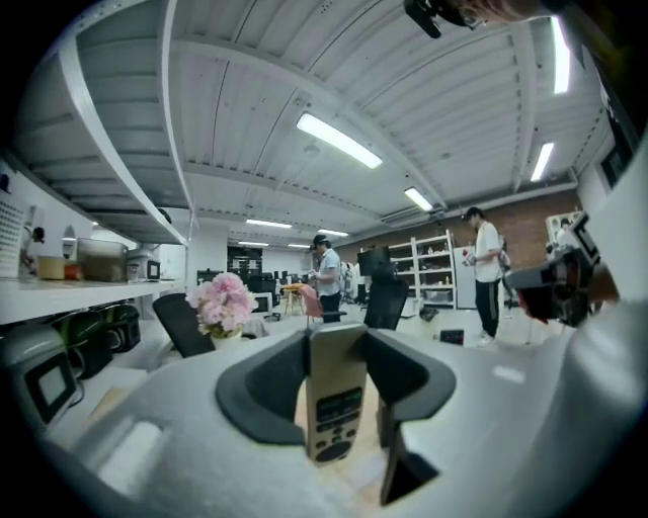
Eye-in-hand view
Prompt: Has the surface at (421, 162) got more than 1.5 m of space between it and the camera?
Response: Yes

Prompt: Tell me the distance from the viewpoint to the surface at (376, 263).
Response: 3.92 m

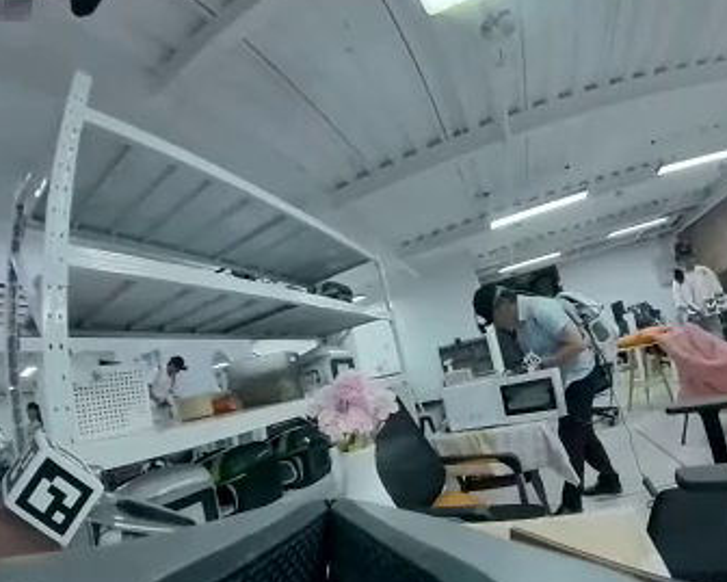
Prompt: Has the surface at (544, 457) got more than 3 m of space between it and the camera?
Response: No

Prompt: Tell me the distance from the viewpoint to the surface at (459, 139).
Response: 2.79 m

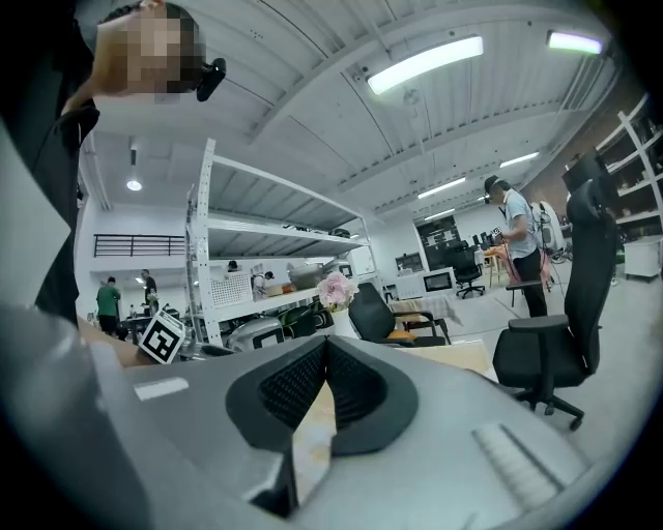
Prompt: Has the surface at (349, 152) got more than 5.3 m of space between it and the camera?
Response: No

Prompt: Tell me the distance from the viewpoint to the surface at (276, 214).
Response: 1.61 m

